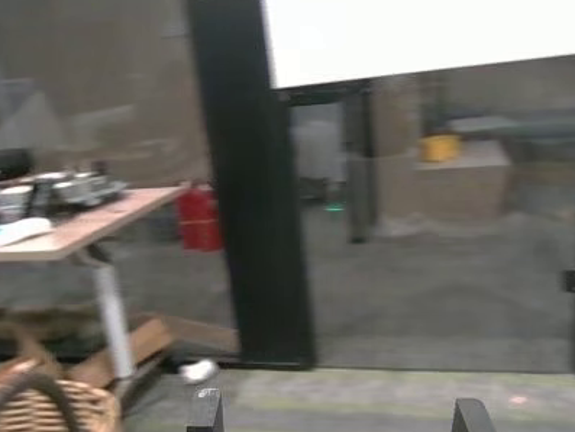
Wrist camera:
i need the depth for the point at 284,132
Approx. 1.84 m
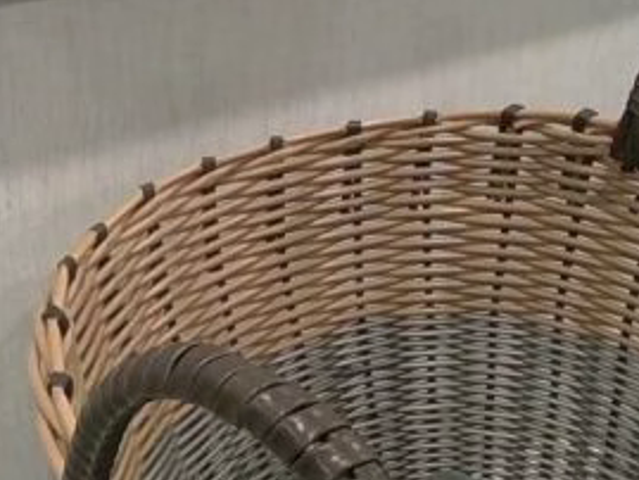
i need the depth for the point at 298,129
Approx. 0.63 m
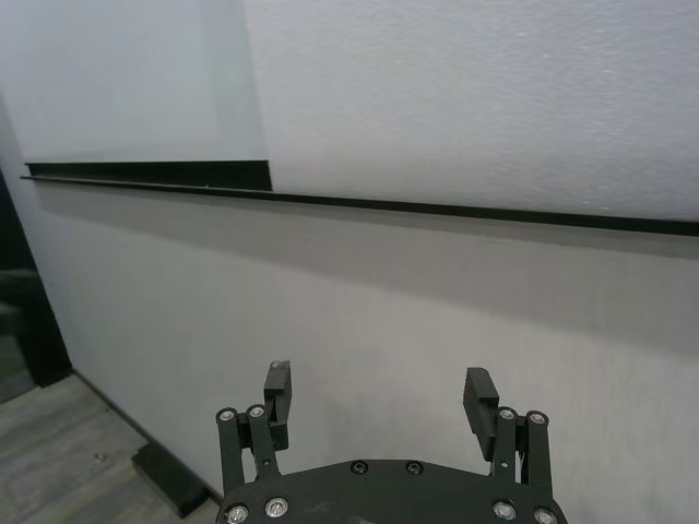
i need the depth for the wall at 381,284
Approx. 0.57 m
